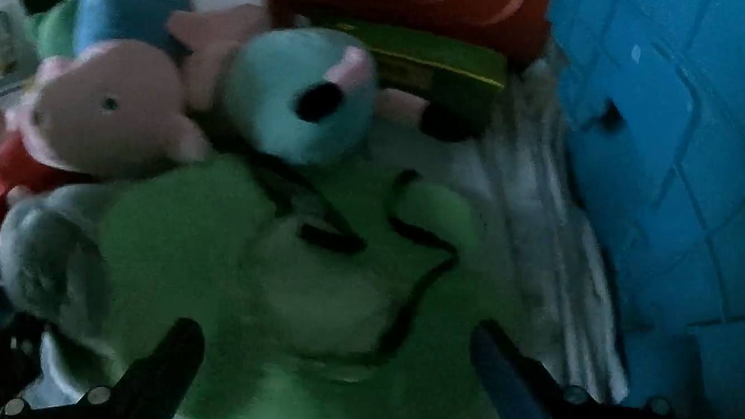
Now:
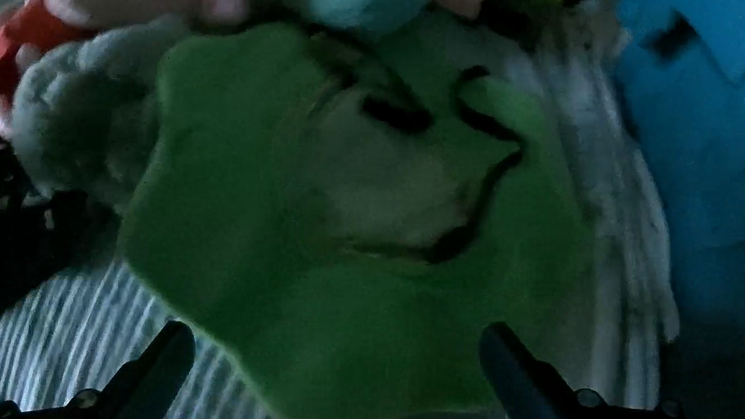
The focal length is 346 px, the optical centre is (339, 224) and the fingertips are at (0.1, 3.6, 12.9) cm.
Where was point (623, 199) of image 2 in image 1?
[564, 284]
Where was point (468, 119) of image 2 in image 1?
[402, 231]
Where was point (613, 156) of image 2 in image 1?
[554, 242]
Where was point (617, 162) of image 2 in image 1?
[558, 246]
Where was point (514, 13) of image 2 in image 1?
[455, 115]
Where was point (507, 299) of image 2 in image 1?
[442, 389]
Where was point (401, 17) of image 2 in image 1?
[340, 148]
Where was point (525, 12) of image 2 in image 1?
[468, 105]
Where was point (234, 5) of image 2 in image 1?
[190, 143]
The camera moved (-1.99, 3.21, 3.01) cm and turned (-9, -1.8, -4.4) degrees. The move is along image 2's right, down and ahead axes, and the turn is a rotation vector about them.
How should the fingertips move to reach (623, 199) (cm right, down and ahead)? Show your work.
Same point in image 1: (564, 284)
Lens distortion: too large to triangulate
Depth by eye ≈ 15.2 cm
Right of the camera ≈ 16.7 cm
Down from the camera ≈ -1.4 cm
Offset = (right, down, depth) - fingertips = (16.7, -1.4, 15.2) - (0.1, 3.6, 12.9) = (16.6, -5.0, 2.3) cm
Between the fingers? no
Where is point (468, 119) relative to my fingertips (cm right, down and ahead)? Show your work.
Same point in image 1: (402, 231)
Lens distortion: too large to triangulate
Depth by eye ≈ 16.7 cm
Right of the camera ≈ 6.8 cm
Down from the camera ≈ -5.5 cm
Offset = (right, down, depth) - fingertips = (6.8, -5.5, 16.7) - (0.1, 3.6, 12.9) = (6.7, -9.1, 3.8) cm
Between the fingers? no
